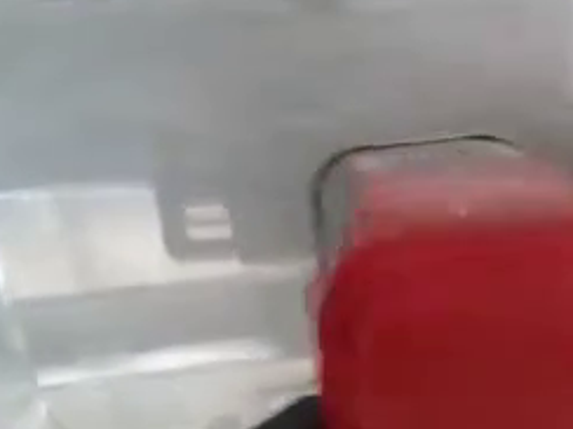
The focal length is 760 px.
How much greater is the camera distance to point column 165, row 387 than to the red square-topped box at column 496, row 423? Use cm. Roughly 10.5 centimeters.
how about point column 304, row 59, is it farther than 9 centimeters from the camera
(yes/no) Yes.
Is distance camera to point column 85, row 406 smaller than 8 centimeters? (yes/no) No.
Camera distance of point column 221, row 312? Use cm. Roughly 19.0 centimeters.
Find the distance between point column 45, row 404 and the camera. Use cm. Roughly 19.8 centimeters.
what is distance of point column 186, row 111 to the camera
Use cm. Roughly 18.1 centimeters.
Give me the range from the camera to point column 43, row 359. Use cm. Roughly 19.6 centimeters.
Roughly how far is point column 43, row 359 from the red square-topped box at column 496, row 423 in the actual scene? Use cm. Roughly 13.4 centimeters.
